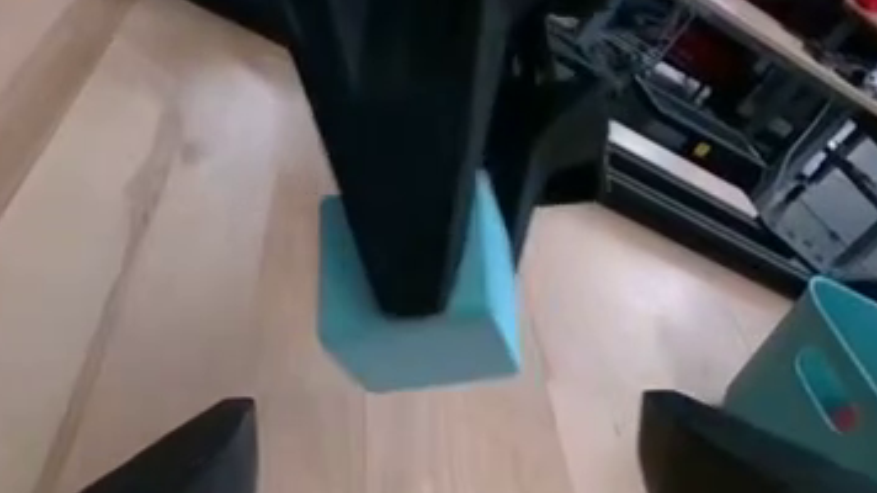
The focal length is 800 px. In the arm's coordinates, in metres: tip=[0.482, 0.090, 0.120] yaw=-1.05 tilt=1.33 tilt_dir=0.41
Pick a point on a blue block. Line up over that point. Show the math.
Blue block: pixel (459, 346)
Going straight down, the gripper lands: below the image
Gap right in the image ≈ 0.005 m
Gap up in the image ≈ 0.019 m
Image right, in the arm's axes = (cos(yaw), sin(yaw)) = (cos(-1.05), sin(-1.05)) = (0.498, -0.867)
Image up, in the arm's axes = (-sin(yaw), cos(yaw)) = (0.867, 0.498)
Move = gap right × image right + gap up × image up = 0.005 × (0.498, -0.867) + 0.019 × (0.867, 0.498) = (0.019, 0.005) m
Goal = tip + move = (0.482, 0.090) + (0.019, 0.005) = (0.501, 0.095) m
Distance to move = √(0.019² + 0.005²) = 0.01965 m
Lined up before the move (within 0.02 m)? 0.01965 < 0.02, so yes
